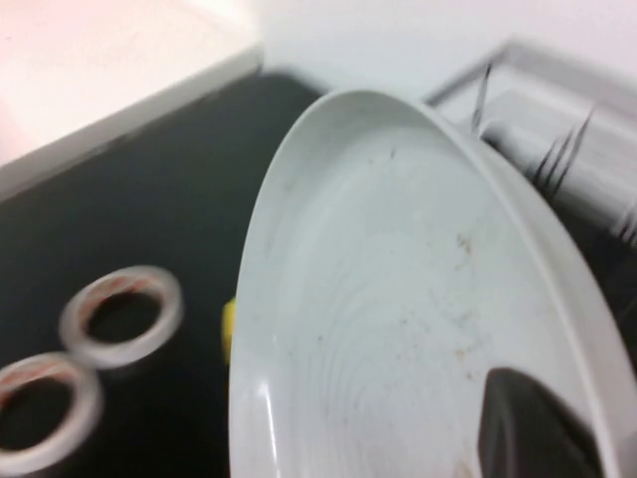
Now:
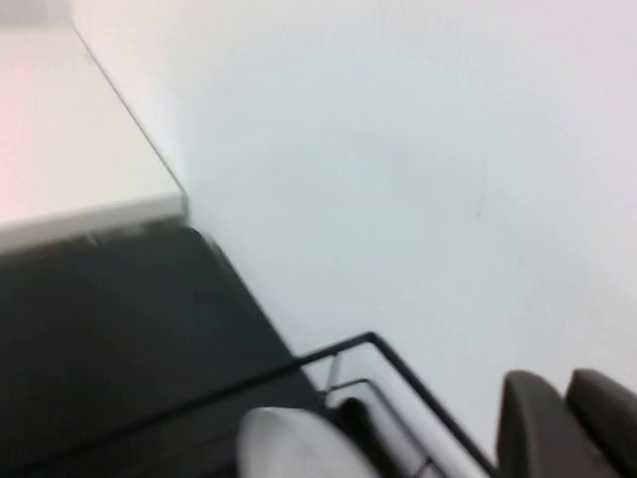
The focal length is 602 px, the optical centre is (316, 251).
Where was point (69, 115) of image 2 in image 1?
[112, 18]
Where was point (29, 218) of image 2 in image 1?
[132, 101]
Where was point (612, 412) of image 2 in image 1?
on the gripper
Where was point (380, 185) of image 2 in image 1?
out of view
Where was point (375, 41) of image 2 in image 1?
out of view
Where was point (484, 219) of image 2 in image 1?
out of view
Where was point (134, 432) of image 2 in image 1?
hidden
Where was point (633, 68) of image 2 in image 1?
out of view
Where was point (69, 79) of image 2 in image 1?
out of view
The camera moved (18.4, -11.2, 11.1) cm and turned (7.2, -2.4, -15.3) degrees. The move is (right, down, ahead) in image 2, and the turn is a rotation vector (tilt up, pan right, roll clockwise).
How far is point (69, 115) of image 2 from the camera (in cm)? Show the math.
Match in image 1: (112, 18)
Lens distortion: small
Without the rotation = (112, 18) rotated by (-7.2, 2.4, 15.3) degrees = (203, 63)
Disparity in x = 203 - 69 = 134 px
Pixels from centre = 203 - 316 = -113 px
Depth = (focal length × move right - pixels from centre × move ahead) / disparity = (602 × 18.4 - (-113) × 11.1) / 134 = (11076.8 - (-1254.3)) / 134 = 12331.1 / 134 = 92.0 cm
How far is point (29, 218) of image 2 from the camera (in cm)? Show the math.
Match in image 1: (132, 101)
Lens distortion: small
Without the rotation = (132, 101) rotated by (-7.2, 2.4, 15.3) degrees = (198, 142)
Disparity in x = 198 - 29 = 169 px
Pixels from centre = 198 - 316 = -118 px
Depth = (focal length × move right - pixels from centre × move ahead) / disparity = (602 × 18.4 - (-118) × 11.1) / 169 = (11076.8 - (-1309.8)) / 169 = 12386.6 / 169 = 73.3 cm
